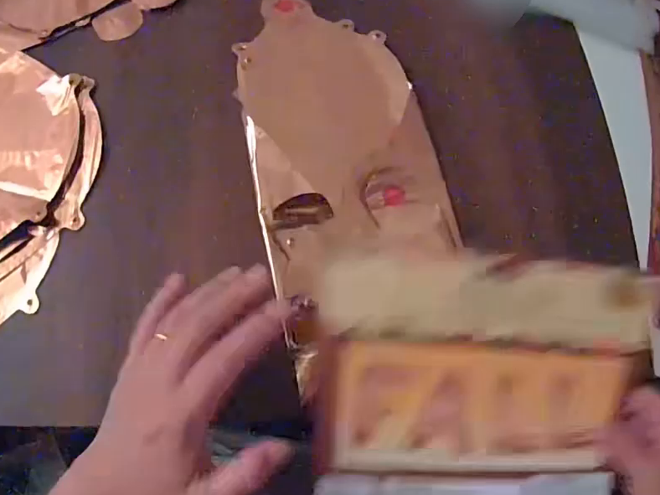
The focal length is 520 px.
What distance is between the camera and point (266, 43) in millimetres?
384

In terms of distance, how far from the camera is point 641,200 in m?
0.394

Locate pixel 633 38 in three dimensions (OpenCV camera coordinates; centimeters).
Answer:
(31.0, -23.0, 43.9)

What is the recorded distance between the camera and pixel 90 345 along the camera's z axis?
30.7cm

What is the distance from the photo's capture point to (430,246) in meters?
0.339

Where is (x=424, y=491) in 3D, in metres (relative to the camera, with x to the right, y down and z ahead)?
(0.055, 0.141, 0.272)

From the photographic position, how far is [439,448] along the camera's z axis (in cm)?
27.5

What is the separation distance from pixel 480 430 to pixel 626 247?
22.3cm

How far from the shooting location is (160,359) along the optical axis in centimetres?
25.5

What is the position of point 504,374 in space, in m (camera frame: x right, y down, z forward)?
(0.099, 0.070, 0.272)

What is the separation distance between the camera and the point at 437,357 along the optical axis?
0.273m

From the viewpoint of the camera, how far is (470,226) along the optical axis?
1.185ft

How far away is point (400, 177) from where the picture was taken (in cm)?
35.6

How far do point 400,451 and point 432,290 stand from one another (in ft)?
0.312
